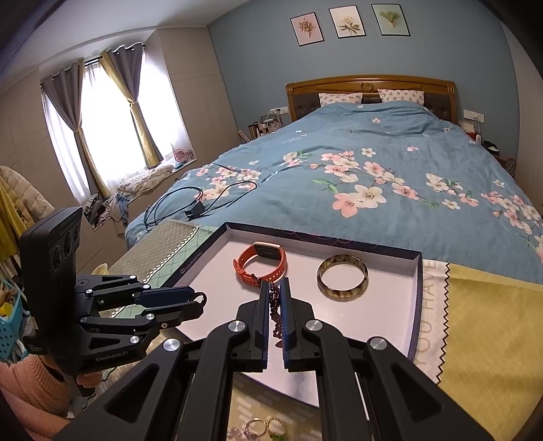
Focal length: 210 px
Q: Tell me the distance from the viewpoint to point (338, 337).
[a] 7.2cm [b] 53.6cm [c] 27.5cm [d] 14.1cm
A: a
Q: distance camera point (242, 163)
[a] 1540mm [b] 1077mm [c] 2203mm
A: b
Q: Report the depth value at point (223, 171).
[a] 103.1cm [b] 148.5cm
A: a
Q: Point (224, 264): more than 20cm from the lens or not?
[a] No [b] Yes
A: b
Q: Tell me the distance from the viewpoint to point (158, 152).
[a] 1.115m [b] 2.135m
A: b
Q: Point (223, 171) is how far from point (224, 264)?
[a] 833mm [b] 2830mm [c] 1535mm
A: a
